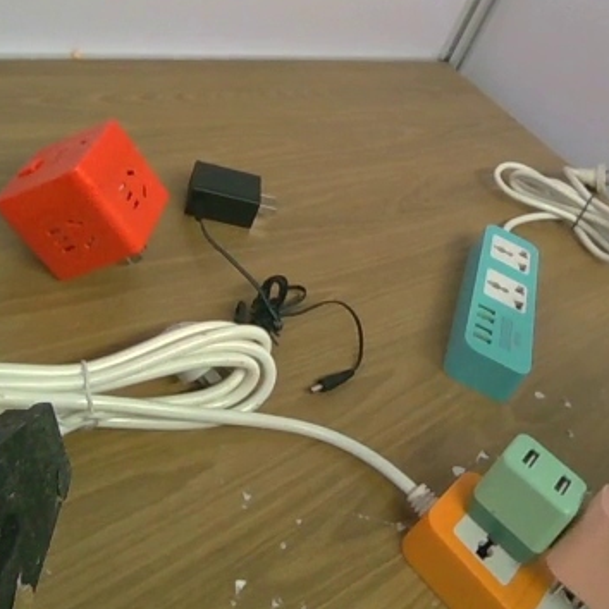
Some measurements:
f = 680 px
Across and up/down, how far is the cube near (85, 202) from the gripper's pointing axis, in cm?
The alignment correction needed for the cube near (85, 202) in the end effector's frame is 14.6cm left and 7.7cm down.

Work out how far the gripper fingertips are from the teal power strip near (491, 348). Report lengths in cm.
Around 36.0cm, I'd say.

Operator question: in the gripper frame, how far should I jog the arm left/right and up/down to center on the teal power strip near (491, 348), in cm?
It's 8.2cm right and 20.2cm down in the gripper's frame.

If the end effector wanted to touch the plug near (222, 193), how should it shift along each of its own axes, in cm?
The hand-frame displacement from the fingertips to the plug near (222, 193) is 9.8cm left, 12.1cm down and 35.2cm forward.

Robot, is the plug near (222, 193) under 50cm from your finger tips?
Yes.

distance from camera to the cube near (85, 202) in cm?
I'd estimate 35.0cm.

